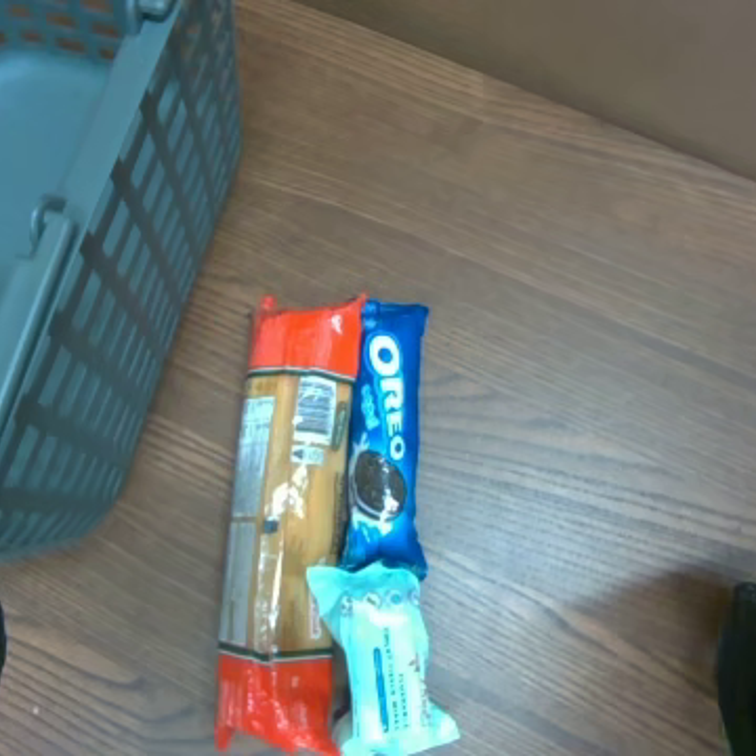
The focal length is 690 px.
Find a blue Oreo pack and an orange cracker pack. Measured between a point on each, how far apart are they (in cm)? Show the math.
Blue Oreo pack: pixel (383, 427), depth ≈ 46.4 cm
Orange cracker pack: pixel (286, 534), depth ≈ 43.0 cm
Difference in the image plane ≈ 9.0 cm
Depth difference = 46.4 - 43.0 = 3.4 cm
Total distance = √(difference in the image plane² + depth difference²) = √(9.0² + 3.4²) = 9.6 cm
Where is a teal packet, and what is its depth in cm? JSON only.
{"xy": [393, 725], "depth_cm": 41.0}
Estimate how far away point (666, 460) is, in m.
0.493
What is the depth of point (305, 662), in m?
0.421
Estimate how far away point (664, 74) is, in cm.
50.4
